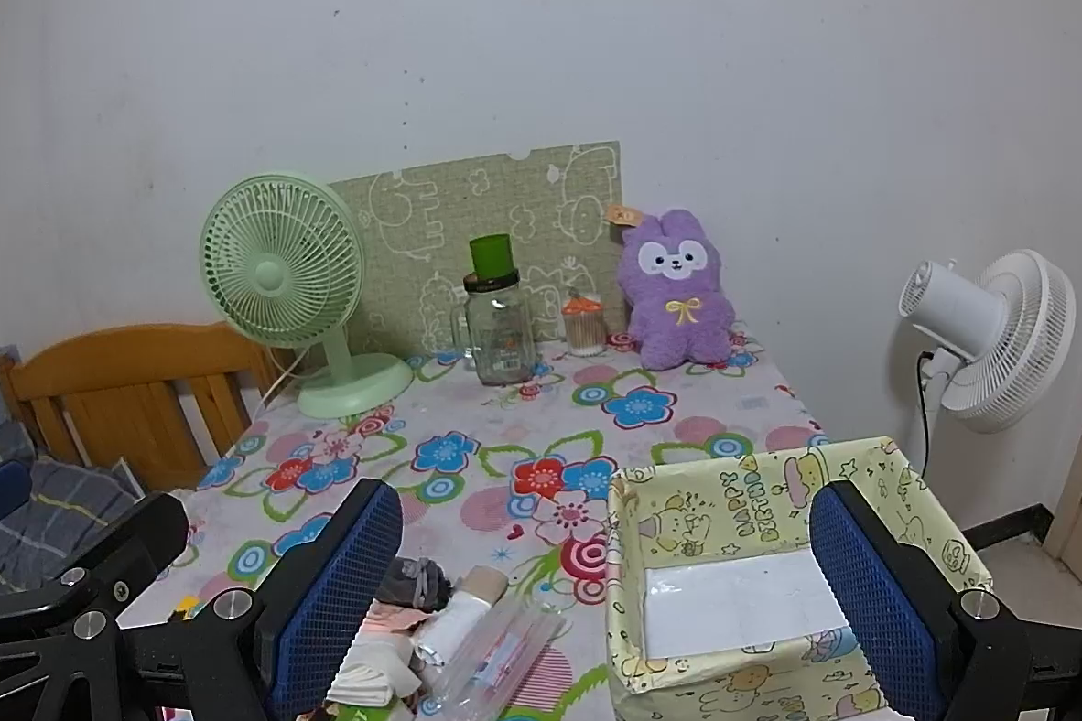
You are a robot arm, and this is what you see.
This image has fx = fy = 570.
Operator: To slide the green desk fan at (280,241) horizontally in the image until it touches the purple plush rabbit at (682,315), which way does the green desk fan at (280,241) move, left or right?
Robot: right
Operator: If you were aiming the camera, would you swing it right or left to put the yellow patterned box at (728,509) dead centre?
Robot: right
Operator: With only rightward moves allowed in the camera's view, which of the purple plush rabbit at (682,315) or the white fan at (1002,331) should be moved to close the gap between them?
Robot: the purple plush rabbit
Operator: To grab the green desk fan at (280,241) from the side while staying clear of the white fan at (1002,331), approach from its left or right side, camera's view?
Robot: left
